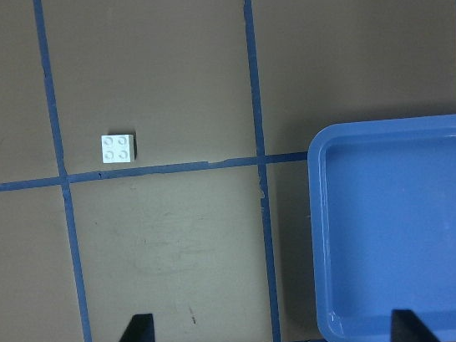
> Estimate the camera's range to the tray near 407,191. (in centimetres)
46.3
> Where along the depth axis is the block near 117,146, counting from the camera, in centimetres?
44.9
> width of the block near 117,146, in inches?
1.4
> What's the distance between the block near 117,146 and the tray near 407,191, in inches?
13.6
